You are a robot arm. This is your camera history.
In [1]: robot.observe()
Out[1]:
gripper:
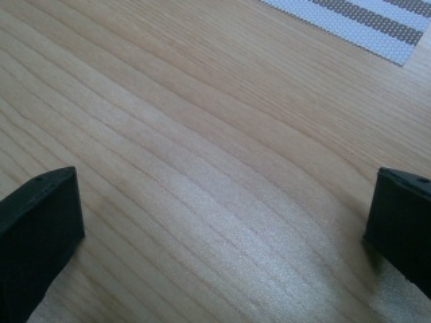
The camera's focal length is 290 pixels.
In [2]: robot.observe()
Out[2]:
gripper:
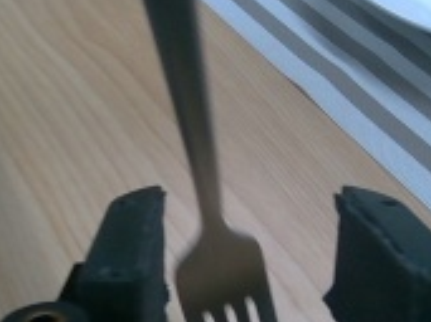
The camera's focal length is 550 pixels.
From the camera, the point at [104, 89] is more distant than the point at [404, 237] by 8 inches.
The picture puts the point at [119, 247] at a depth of 3 inches.
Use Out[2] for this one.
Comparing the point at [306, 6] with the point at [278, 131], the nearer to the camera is the point at [278, 131].
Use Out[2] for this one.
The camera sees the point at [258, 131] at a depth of 10 inches.
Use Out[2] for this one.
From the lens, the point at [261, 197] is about 9 inches away.
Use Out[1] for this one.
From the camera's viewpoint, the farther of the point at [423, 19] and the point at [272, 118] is the point at [423, 19].
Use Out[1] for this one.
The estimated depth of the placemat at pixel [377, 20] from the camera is 6 inches.
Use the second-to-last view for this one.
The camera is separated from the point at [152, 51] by 5 inches.
